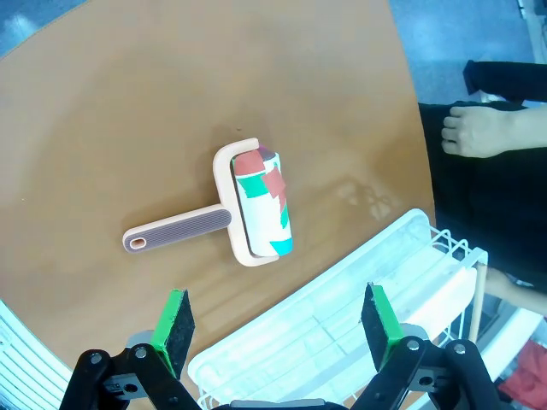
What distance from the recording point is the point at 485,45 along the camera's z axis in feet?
4.722

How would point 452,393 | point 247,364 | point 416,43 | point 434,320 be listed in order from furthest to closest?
point 416,43
point 247,364
point 434,320
point 452,393

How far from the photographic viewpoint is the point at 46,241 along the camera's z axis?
0.261 metres

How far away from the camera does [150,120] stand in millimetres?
271

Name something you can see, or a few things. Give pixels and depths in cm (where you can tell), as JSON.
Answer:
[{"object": "table", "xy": [111, 111], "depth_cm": 25.3}, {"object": "white wire dish rack", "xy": [342, 319]}, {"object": "lint roller", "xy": [243, 208], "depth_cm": 30.4}]

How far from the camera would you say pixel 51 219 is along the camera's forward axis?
25.8 centimetres

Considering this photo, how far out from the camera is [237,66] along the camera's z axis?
0.287 m

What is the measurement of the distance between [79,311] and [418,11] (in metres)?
1.693

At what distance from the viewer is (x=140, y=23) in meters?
0.235

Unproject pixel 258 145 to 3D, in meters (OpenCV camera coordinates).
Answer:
(-0.014, -0.063, 0.300)

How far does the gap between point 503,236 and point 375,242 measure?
0.924ft

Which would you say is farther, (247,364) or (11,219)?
(247,364)

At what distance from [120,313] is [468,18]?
2.089 m

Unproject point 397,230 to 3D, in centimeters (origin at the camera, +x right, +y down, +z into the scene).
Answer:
(18.7, 3.1, 44.1)

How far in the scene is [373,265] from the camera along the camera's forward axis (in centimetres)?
44.2

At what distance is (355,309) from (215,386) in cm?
24.1

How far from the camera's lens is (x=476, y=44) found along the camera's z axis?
1.403 meters

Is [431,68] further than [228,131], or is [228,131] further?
[431,68]
